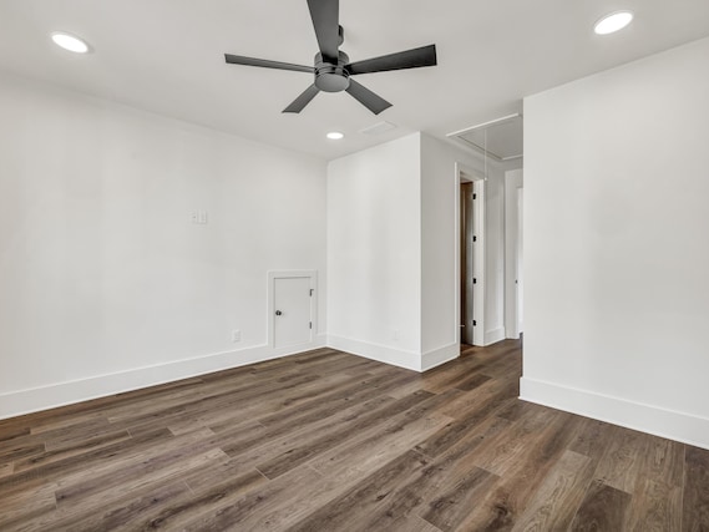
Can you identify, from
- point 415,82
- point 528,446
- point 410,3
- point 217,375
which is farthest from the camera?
point 217,375

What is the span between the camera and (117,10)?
185 centimetres

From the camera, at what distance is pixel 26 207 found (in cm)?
253

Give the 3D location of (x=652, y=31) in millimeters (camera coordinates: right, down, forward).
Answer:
(1796, -1415, 2095)

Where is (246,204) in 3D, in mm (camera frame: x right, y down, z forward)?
(-1240, -693, 3811)

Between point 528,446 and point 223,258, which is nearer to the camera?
point 528,446

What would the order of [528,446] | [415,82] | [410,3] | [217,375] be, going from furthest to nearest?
[217,375] > [415,82] > [528,446] > [410,3]

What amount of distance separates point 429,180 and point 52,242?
3.52m

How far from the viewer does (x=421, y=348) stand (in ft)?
12.0

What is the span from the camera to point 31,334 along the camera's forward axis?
2537mm

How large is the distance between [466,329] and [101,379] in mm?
4302

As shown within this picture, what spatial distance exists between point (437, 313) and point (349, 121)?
7.48 ft

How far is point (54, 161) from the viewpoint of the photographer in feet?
8.67

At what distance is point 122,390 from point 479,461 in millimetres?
2946

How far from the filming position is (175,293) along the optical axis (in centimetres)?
327

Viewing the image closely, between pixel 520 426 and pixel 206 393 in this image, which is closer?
pixel 520 426

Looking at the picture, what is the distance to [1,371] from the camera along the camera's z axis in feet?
7.95

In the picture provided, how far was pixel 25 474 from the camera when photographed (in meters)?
1.81

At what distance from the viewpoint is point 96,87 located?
2.68m

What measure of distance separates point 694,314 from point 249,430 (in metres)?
3.03

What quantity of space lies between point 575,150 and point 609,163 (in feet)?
0.86

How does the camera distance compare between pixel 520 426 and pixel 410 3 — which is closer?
pixel 410 3

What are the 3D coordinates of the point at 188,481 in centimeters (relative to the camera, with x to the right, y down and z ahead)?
(-89, 116, 179)
